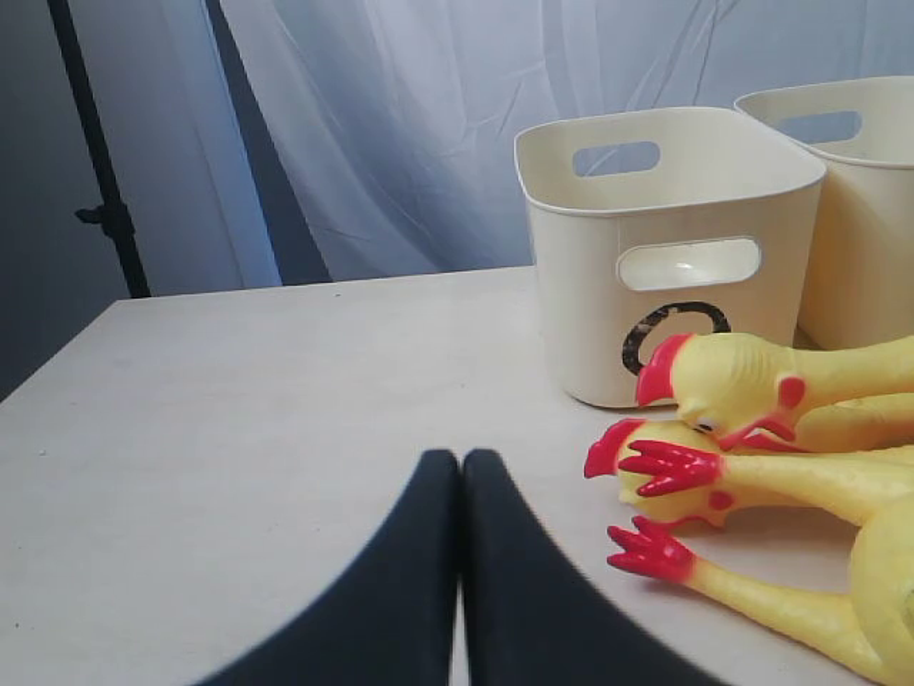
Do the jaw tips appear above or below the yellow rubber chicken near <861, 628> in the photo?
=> Above
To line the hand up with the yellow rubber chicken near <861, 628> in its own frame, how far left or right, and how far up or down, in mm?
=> Right 152 millimeters, down 134 millimeters
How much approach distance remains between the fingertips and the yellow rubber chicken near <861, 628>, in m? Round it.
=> 0.11 meters
